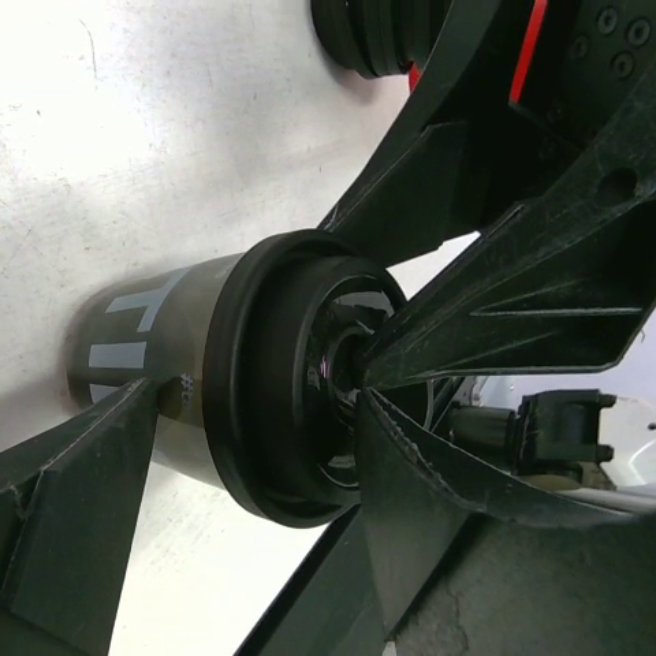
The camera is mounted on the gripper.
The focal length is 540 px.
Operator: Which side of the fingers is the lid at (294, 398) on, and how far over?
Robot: 1.1 cm to the right
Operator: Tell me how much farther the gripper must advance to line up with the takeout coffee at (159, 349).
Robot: 1.2 cm
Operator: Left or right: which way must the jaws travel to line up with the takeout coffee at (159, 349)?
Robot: Left
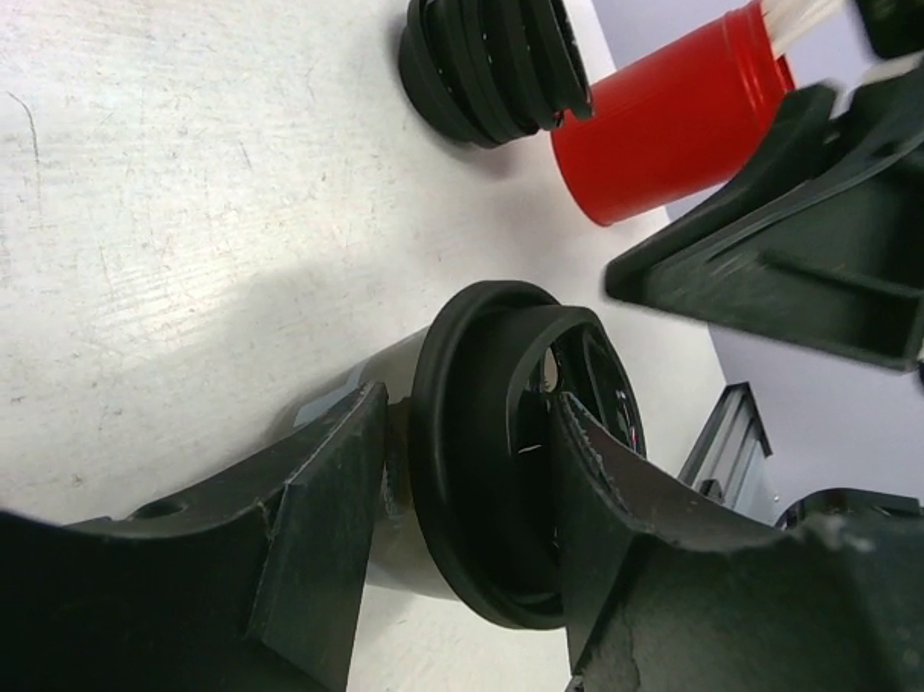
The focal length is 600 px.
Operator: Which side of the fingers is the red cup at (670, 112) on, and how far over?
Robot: 12.5 cm to the right
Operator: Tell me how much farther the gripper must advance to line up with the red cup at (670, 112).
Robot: 28.8 cm
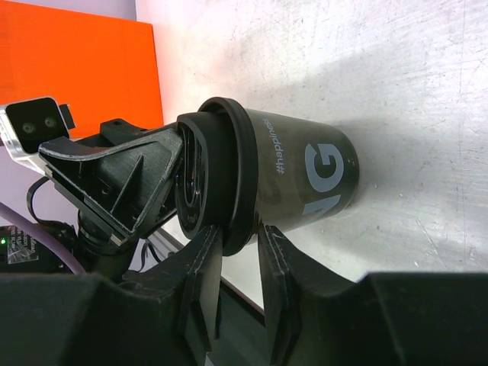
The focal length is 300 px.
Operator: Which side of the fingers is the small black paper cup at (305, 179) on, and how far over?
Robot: 3.7 cm to the right
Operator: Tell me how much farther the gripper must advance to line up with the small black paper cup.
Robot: 2.3 cm
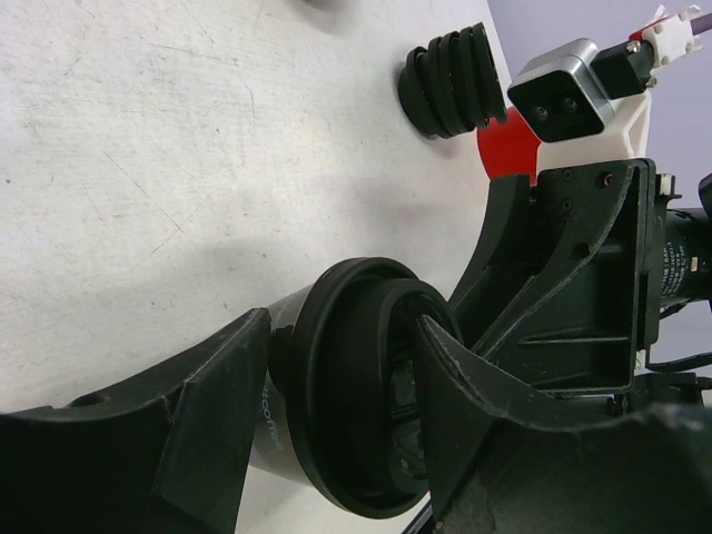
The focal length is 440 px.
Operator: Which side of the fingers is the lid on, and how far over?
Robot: 0.6 cm to the right
